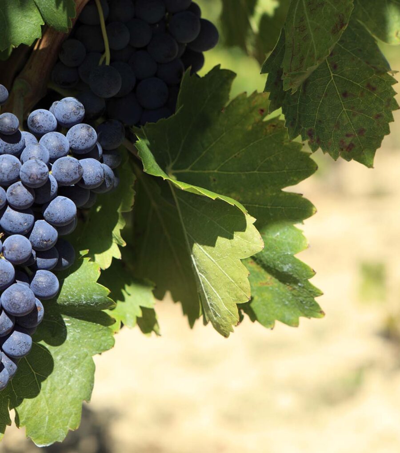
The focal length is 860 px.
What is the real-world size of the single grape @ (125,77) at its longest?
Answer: Approximately 15 millimeters
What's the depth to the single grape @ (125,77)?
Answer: Approximately 390 millimeters
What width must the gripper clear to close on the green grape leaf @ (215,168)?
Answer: Approximately 105 millimeters
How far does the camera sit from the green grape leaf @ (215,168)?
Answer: Approximately 403 millimeters
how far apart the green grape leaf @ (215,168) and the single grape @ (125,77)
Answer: Approximately 59 millimeters
